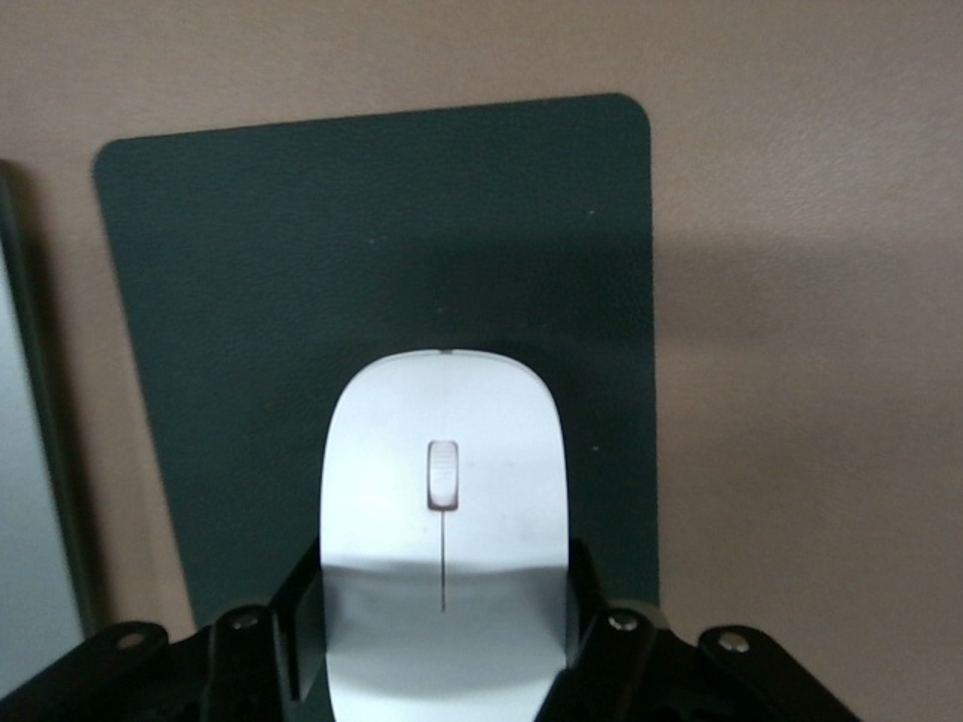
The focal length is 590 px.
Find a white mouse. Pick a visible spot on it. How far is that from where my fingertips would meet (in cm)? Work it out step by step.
Where the fingertips would meet: at (449, 587), depth ~ 16.4 cm
White mouse: at (446, 495), depth ~ 13.8 cm
Ahead = object depth - fingertip depth = 13.8 - 16.4 = -2.6 cm
Right of the fingertips ~ 0.1 cm
Down from the fingertips ~ -3.2 cm
Total distance = sqrt(ahead**2 + right**2 + down**2) = sqrt((-2.6)**2 + 0.1**2 + (-3.2)**2) = 4.1 cm
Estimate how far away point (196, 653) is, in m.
0.111
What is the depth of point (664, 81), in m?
0.166
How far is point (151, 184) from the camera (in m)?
0.169
